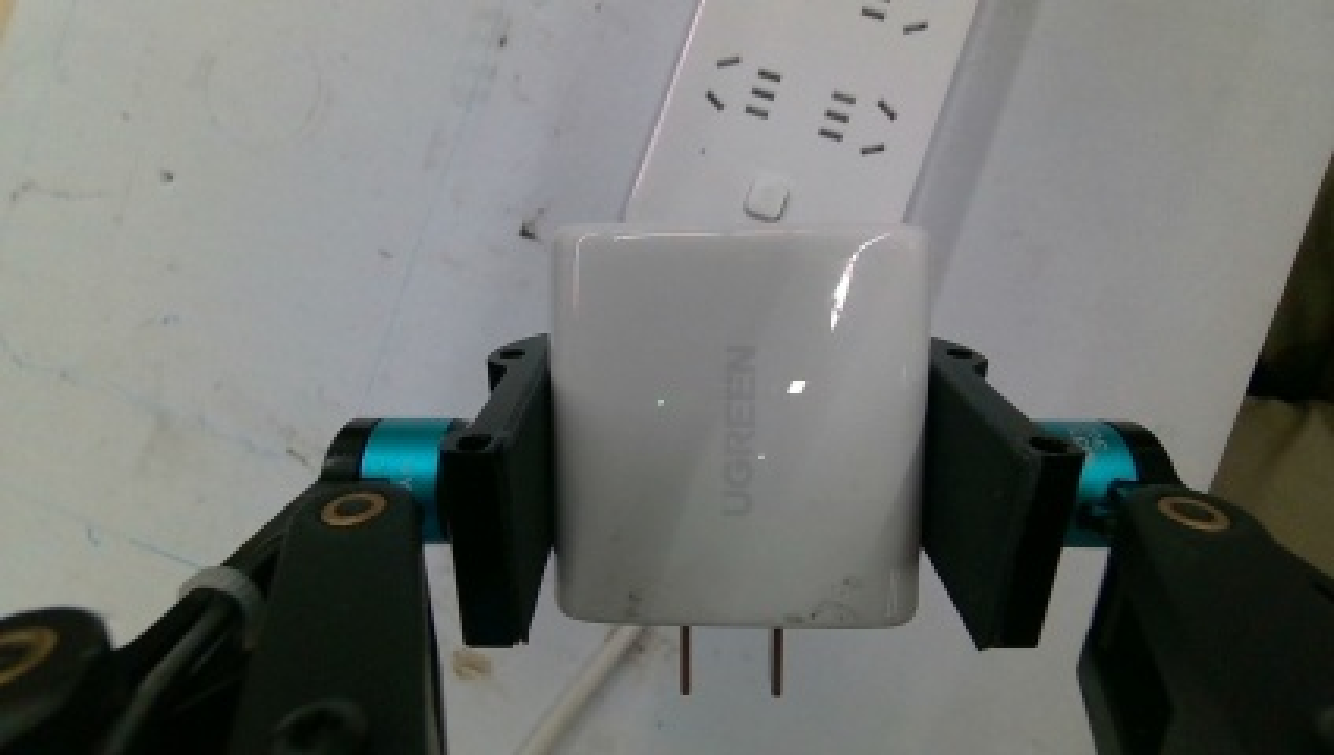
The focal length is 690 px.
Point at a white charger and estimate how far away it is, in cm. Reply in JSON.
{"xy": [737, 338], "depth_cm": 9.2}
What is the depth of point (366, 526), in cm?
6.9
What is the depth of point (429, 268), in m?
0.262
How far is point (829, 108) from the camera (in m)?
0.220
